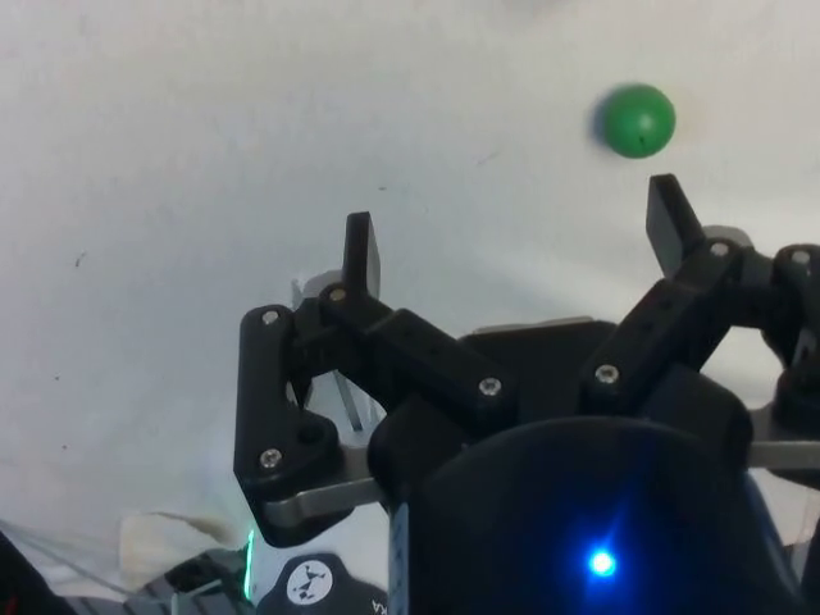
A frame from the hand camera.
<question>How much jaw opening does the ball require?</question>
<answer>about 0.054m</answer>
